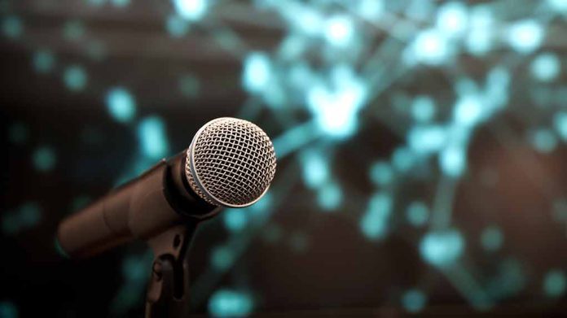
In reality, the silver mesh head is 0.05 m wide.
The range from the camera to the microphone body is 0.56 m.
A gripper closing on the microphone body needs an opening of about 0.04 m.
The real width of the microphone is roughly 0.04 m.
